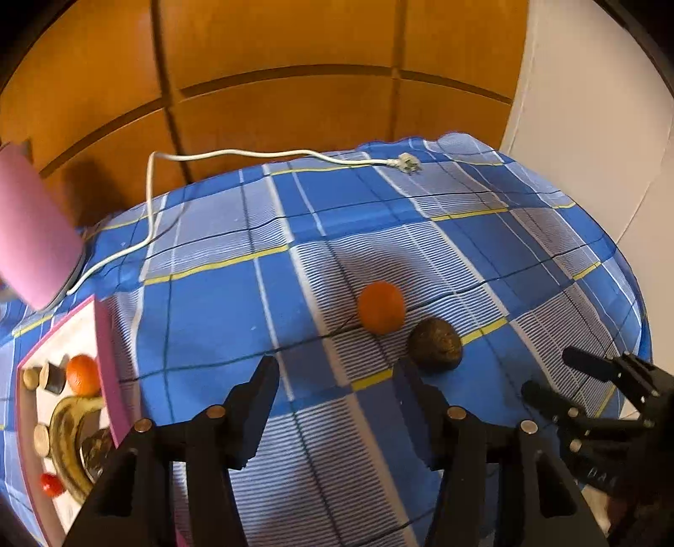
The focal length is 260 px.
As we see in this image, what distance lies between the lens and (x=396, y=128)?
1.412 ft

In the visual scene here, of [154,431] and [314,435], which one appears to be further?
[314,435]

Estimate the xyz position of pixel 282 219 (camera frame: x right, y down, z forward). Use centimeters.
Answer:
(-6.1, -8.7, 29.0)

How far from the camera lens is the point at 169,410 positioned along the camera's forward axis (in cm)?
15.4

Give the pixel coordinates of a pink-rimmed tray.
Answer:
[108, 357]

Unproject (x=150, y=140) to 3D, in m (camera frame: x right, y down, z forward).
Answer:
(-0.296, -0.246, 0.282)

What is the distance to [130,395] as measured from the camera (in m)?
0.15

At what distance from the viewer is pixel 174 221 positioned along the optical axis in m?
0.29

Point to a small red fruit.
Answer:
(50, 483)

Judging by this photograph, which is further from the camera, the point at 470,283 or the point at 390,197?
the point at 390,197

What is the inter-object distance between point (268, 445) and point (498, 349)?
0.666ft

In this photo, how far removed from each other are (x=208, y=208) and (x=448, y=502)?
1.213ft

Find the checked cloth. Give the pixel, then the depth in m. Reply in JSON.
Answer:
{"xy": [236, 295], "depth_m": 0.226}

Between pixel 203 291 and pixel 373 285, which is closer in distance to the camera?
pixel 373 285

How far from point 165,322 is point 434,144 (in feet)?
1.90

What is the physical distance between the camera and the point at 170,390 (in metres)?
0.16

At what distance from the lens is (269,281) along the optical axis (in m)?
0.24

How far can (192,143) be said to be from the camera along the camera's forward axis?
12.81 inches

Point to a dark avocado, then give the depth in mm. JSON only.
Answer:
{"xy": [435, 345], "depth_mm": 177}

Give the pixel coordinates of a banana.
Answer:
[69,437]

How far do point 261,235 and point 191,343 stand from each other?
141mm

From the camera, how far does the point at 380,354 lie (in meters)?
0.20
